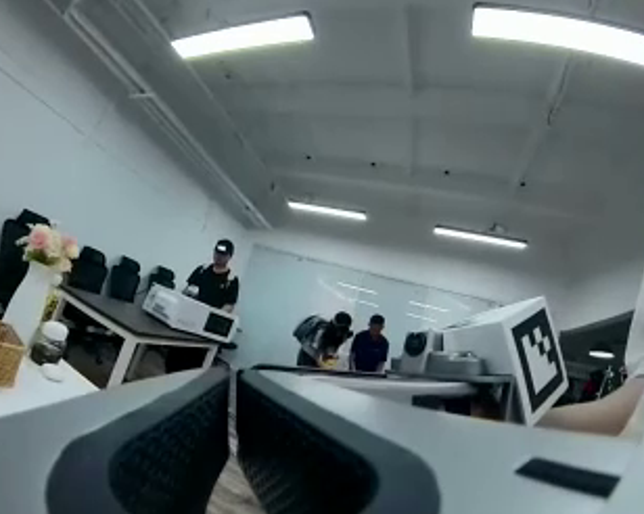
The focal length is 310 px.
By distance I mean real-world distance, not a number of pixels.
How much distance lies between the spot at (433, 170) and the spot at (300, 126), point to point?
Around 2.16 metres
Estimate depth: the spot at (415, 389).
Around 0.17 metres
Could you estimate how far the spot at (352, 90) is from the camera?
Around 3.64 metres
